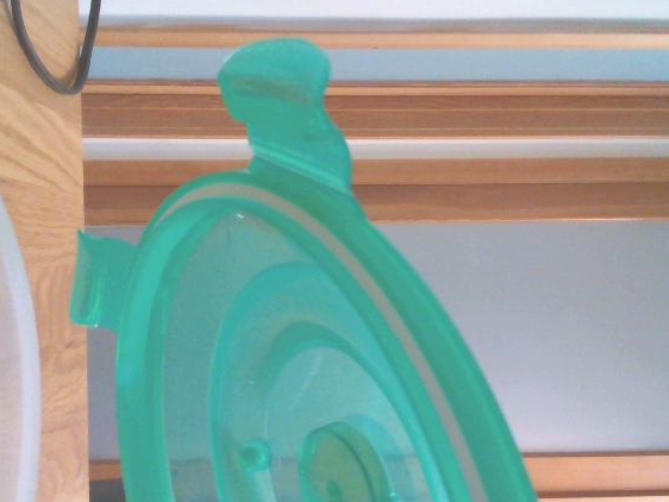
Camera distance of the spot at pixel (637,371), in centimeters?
approx. 173.5 centimeters

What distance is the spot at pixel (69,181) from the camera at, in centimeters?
approx. 51.3 centimeters

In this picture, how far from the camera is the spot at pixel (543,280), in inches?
approx. 69.3 inches

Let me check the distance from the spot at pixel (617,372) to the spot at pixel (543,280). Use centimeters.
approx. 27.5 centimeters

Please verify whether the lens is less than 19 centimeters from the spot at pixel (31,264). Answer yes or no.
no

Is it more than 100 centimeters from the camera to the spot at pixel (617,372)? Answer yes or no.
yes

